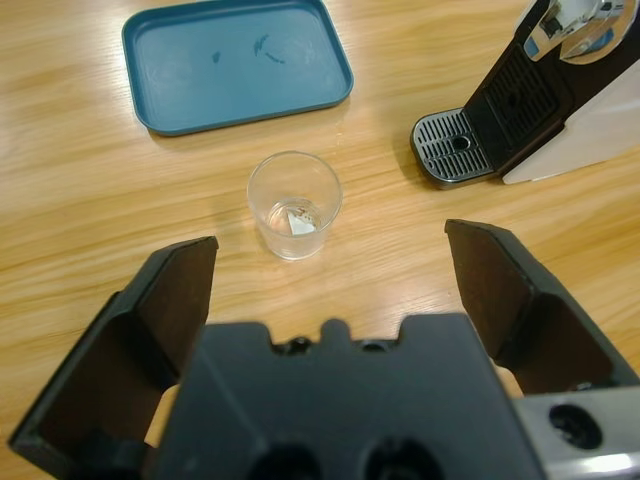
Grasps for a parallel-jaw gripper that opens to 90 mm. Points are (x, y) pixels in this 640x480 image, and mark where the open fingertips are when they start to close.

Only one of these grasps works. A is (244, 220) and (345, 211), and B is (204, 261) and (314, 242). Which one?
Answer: A

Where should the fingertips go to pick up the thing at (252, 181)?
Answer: [[241, 203], [346, 209]]

